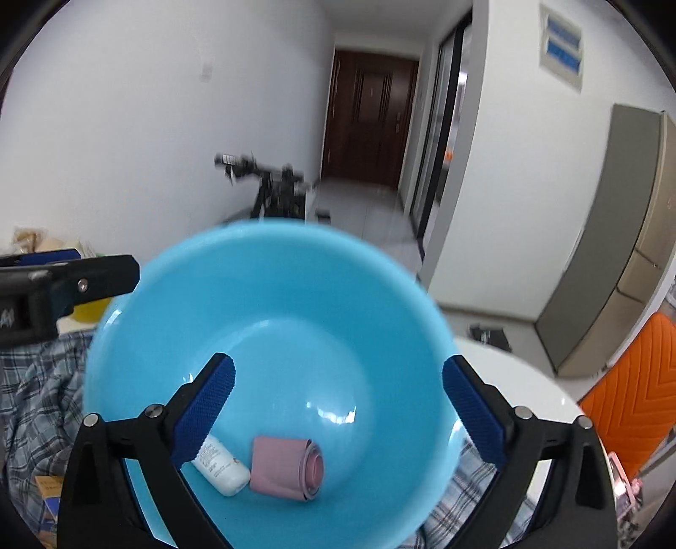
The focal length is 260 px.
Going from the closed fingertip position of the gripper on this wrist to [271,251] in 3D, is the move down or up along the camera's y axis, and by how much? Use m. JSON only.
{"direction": "up", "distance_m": 0.071}

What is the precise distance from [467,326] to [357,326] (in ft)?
4.89

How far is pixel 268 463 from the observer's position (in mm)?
186

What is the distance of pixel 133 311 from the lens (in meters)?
0.18

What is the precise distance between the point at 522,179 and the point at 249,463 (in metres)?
1.54

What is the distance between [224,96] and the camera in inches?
38.49

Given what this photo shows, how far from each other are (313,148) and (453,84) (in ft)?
6.24

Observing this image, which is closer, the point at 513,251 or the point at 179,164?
the point at 179,164

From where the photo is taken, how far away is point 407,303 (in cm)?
21.9

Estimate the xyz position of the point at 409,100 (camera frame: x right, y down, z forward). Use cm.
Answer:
(103.2, -257.4, 289.5)

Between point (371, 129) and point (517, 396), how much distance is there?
381.3cm

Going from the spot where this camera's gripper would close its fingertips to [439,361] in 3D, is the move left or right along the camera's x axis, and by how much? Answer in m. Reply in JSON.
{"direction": "right", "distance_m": 0.077}

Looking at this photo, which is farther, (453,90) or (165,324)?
(453,90)

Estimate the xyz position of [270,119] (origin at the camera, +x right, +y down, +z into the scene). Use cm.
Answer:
(-48.6, -120.4, 158.9)

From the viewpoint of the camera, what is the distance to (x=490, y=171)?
106.4 cm

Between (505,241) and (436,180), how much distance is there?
1.09 meters

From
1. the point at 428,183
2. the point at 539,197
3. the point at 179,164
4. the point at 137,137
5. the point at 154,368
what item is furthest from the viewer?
the point at 428,183

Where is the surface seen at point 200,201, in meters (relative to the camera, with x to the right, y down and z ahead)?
(-0.663, -0.402, 1.105)

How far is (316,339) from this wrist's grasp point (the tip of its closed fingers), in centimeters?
17.3

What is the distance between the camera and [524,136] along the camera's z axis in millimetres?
902

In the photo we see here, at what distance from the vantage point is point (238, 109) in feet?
3.77

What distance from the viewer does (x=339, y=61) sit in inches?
105.62

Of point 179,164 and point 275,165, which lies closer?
point 179,164

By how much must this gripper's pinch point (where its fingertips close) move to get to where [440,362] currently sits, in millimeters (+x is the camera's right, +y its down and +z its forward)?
(78, 23, 51)

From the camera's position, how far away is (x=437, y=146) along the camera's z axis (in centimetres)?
194.3

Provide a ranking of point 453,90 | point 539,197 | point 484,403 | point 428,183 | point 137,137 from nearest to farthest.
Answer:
point 484,403, point 137,137, point 539,197, point 453,90, point 428,183

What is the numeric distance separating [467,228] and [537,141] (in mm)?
667
